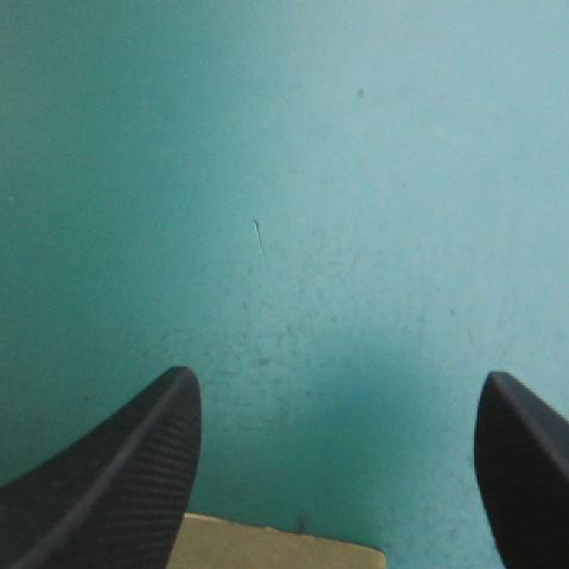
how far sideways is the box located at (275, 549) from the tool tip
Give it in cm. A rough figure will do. Left by 3 centimeters
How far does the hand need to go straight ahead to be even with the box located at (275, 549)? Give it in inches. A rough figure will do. 4 inches
